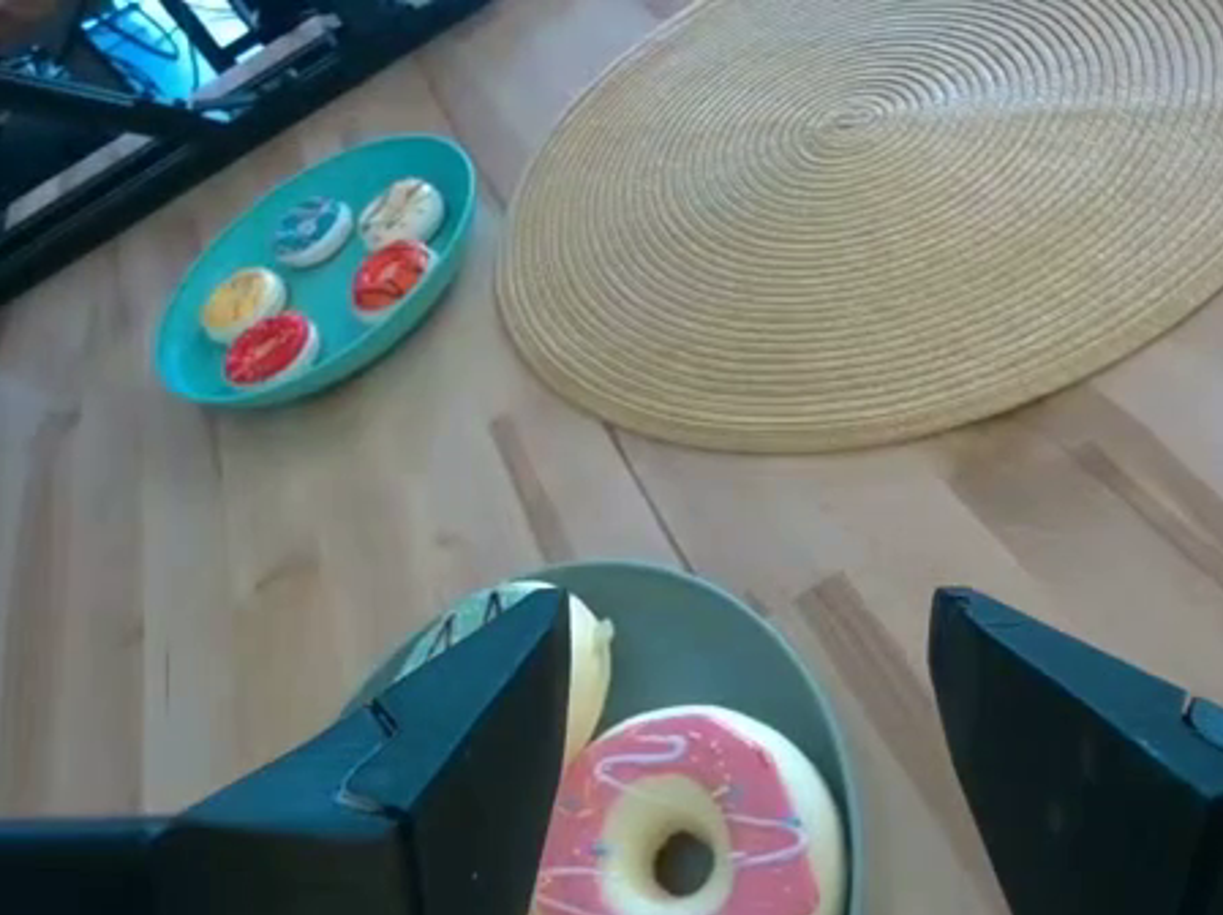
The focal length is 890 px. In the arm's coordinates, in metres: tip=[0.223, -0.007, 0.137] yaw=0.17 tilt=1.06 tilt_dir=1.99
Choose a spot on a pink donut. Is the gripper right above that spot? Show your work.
Pink donut: at (676, 851)
Spot straight below the gripper: (965, 900)
Gap right in the picture ≈ -0.070 m
Gap up in the picture ≈ 0.014 m
Picture right, in the arm's axes = (cos(yaw), sin(yaw)) = (cos(0.17), sin(0.17)) = (0.986, 0.169)
Picture up, in the arm's axes = (-sin(yaw), cos(yaw)) = (-0.169, 0.986)
Move = gap right × picture right + gap up × picture up = -0.070 × (0.986, 0.169) + 0.014 × (-0.169, 0.986) = (-0.071, 0.002) m
Goal = tip + move = (0.223, -0.007) + (-0.071, 0.002) = (0.152, -0.005) m
Length of the move = √((-0.071)² + 0.002²) = 0.071 m
Lined up (within 0.02 m)? 0.071 ≥ 0.02, so no
